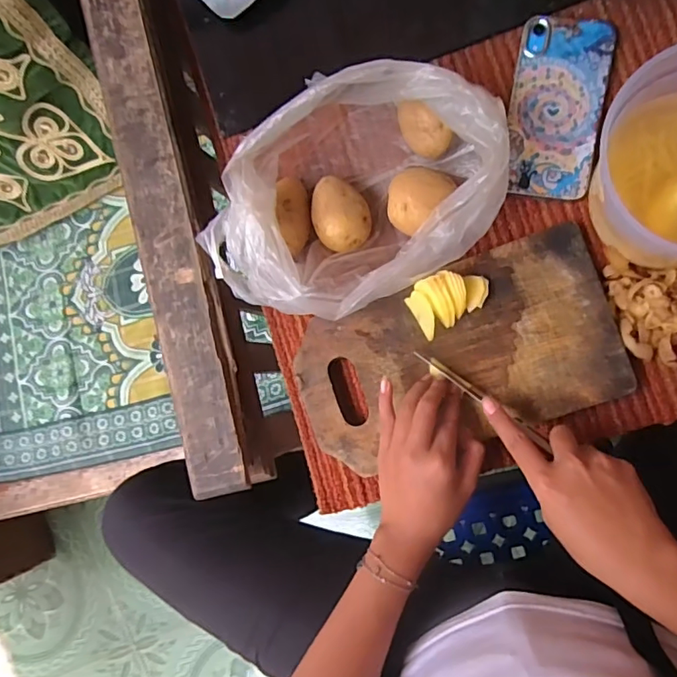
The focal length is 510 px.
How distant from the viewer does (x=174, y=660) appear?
3.458 feet

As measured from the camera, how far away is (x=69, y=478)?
811 millimetres

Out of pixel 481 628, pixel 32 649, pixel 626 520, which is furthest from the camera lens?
pixel 32 649

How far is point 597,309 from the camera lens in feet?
1.318

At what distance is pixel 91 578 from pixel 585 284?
3.712ft

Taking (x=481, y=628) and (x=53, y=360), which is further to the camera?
(x=53, y=360)

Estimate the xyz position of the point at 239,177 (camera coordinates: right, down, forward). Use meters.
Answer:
(-0.076, -0.128, 0.435)

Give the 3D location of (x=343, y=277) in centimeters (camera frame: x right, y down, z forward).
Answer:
(0.7, -4.9, 43.5)

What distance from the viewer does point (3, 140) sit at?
70.9 cm

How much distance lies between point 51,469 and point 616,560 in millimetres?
786

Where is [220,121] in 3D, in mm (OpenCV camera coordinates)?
(-110, -207, 526)

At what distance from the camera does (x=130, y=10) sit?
0.514m

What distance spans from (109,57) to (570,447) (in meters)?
0.530

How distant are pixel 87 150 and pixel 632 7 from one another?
0.659 m

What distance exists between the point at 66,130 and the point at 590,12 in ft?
2.053

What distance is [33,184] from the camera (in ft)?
2.497

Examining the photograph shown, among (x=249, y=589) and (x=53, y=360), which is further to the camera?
(x=53, y=360)

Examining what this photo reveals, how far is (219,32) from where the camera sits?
530 mm

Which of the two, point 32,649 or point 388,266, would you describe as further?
point 32,649

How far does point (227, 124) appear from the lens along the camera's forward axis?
0.524 m

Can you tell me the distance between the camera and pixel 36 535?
3.396 feet

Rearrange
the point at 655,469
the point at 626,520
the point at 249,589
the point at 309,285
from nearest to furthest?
the point at 626,520 → the point at 309,285 → the point at 655,469 → the point at 249,589

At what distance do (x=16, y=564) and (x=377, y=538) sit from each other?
922 mm
